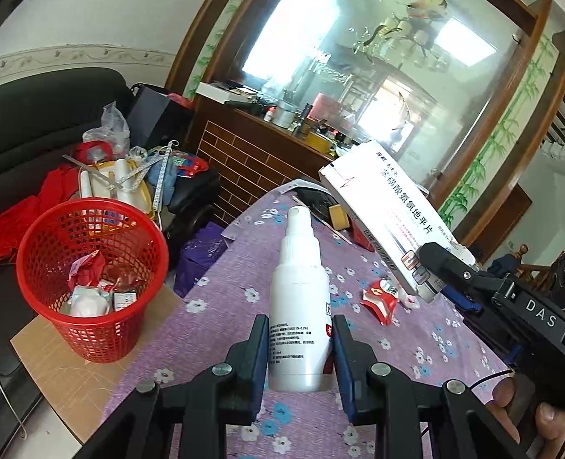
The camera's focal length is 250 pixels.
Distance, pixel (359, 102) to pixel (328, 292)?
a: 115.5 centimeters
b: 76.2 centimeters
a
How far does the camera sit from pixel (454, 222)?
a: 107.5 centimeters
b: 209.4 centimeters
a
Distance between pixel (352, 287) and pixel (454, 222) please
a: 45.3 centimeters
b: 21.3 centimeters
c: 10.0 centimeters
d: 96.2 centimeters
d
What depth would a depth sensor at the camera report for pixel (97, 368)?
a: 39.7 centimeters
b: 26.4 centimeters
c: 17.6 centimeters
b
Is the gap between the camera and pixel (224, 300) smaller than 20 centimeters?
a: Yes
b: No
b
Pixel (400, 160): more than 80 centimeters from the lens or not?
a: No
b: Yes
b
